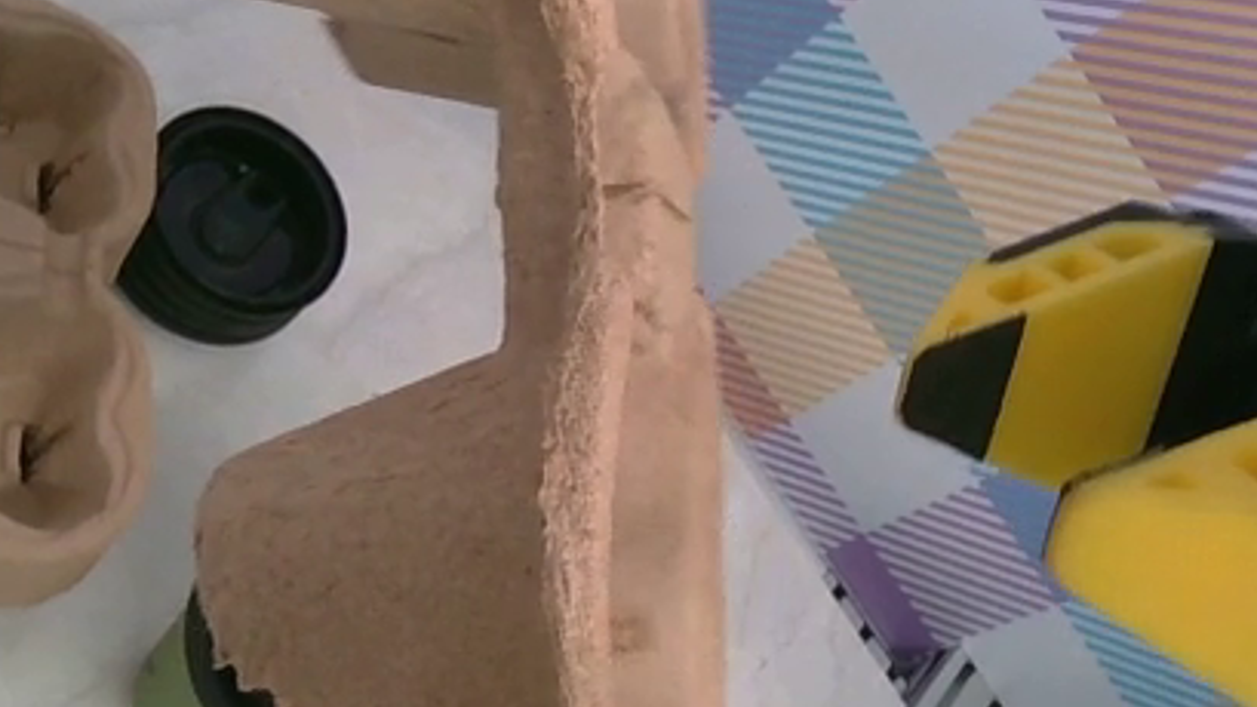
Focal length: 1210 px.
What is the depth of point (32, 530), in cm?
35.4
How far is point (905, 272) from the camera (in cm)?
68.7
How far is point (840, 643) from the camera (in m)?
0.697
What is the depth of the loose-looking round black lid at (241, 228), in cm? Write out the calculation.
Actual size ≈ 9.8 cm
Endpoints: (208, 343), (273, 122)
Apparent size = √((273 - 208)² + (343 - 122)²) = 230 px
Depth = focal length × actual size / apparent size = 1210 × 9.8 / 230 = 51.6 cm
